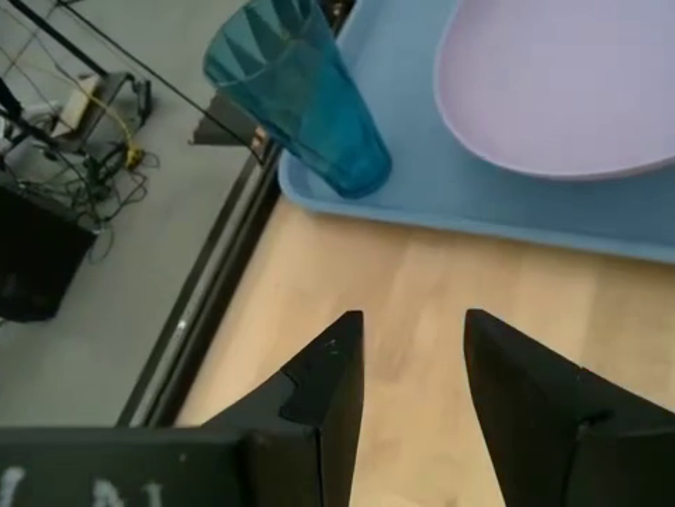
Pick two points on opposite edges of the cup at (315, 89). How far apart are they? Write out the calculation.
True span: about 7.6 cm
Edges: (272, 138), (342, 60)
Apparent span = sqrt((342 - 272)^2 + (138 - 60)^2) = 105 px
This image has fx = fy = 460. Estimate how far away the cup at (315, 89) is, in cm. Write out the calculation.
Depth = focal length * true span / apparent span = 460 * 7.6 / 105 = 33.3 cm
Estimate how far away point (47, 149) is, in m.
2.65
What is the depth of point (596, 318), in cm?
27.9
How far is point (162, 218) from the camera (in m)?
2.07
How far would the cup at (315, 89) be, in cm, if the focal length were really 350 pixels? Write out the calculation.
Depth = focal length * true span / apparent span = 350 * 7.6 / 105 = 25.3 cm
